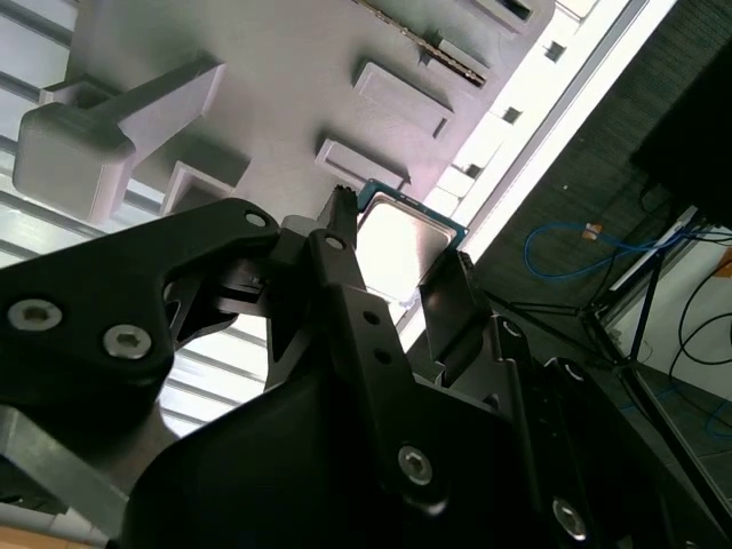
1. In this picture, how far from the camera is the spot at pixel (294, 88)?
a. 2 cm
b. 12 cm
c. 5 cm
d. 26 cm
d
2. Less than 4.6 cm from the camera: is that where the spot at pixel (57, 491) is?
a. Yes
b. No
b
3. What depth does the camera see the spot at pixel (239, 371) at?
a. 39 cm
b. 75 cm
c. 20 cm
d. 10 cm
a
4. quick q: the spot at pixel (644, 60) under 230 cm from the cam?
a. No
b. Yes
b
5. Which has the larger depth value, the spot at pixel (213, 42) or the spot at pixel (431, 206)?
a. the spot at pixel (431, 206)
b. the spot at pixel (213, 42)
a
